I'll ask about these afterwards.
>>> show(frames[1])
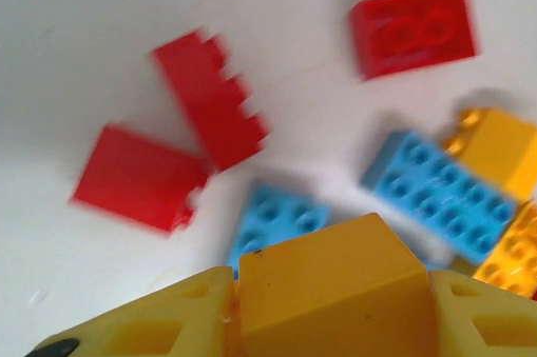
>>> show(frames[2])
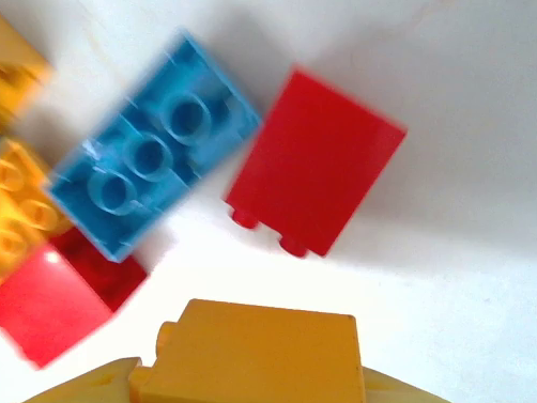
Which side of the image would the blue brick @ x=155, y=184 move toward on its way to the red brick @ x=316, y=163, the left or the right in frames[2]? right
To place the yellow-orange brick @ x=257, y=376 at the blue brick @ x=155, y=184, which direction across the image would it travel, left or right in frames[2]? left
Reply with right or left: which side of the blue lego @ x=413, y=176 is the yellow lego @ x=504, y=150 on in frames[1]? right
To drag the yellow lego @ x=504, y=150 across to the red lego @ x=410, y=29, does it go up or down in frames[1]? up
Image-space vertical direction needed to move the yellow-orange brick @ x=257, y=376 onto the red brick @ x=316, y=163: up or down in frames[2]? up
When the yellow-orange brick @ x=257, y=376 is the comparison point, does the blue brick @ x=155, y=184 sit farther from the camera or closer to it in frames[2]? farther
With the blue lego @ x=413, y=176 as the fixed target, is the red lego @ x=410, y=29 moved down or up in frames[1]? down
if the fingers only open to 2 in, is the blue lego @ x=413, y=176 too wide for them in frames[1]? nope
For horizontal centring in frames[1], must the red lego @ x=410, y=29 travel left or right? left
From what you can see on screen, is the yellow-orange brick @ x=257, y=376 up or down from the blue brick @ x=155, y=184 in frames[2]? down
